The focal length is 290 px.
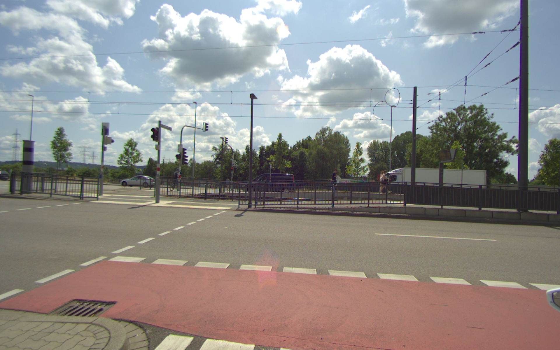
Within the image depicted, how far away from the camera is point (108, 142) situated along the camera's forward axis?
15.1 meters

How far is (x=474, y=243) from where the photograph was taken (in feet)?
21.9

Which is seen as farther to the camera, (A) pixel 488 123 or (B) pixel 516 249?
(A) pixel 488 123

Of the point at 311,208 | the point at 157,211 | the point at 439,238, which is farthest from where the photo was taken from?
the point at 311,208

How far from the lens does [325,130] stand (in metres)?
69.3

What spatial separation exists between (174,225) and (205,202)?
5.88 metres

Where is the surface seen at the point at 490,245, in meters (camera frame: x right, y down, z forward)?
(4.77, 1.51, 6.58)

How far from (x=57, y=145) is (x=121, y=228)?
1888 inches

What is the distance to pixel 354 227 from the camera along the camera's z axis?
27.5 ft

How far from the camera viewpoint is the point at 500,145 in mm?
49513

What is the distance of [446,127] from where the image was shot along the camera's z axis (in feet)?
181

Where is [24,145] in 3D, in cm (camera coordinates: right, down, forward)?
(-1230, -144, 1368)

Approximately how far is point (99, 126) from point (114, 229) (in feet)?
34.2

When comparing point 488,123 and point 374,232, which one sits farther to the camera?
point 488,123

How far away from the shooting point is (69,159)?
45750 mm

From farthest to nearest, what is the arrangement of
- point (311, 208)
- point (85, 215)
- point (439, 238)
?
point (311, 208), point (85, 215), point (439, 238)

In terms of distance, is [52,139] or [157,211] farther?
[52,139]

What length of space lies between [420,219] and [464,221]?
1496mm

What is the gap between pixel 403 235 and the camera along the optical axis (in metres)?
7.38

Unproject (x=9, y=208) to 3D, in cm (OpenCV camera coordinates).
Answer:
(-888, 97, 936)

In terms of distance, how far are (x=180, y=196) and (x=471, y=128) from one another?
54.5 metres

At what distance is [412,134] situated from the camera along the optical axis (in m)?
23.3

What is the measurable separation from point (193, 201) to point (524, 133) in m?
14.2
